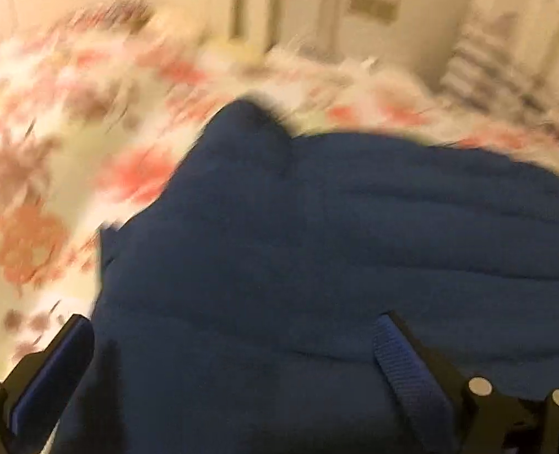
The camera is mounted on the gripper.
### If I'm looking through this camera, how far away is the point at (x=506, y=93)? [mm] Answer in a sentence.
The point at (x=506, y=93) lies at roughly 760 mm from the camera.

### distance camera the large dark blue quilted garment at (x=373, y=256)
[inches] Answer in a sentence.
From where the picture was taken, the large dark blue quilted garment at (x=373, y=256) is about 6.2 in away.

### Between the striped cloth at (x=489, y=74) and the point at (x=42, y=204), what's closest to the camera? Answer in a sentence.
Comparing how far the striped cloth at (x=489, y=74) and the point at (x=42, y=204) are from the camera, the nearer is the point at (x=42, y=204).

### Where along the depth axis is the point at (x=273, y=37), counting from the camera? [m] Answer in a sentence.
Relative to the camera, the point at (x=273, y=37) sits at a depth of 1.061 m.

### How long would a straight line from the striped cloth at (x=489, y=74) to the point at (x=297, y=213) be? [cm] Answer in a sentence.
The straight-line distance between the striped cloth at (x=489, y=74) and the point at (x=297, y=213) is 97.3 cm.

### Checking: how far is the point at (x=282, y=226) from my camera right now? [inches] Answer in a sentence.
Relative to the camera, the point at (x=282, y=226) sits at a depth of 6.4 in.

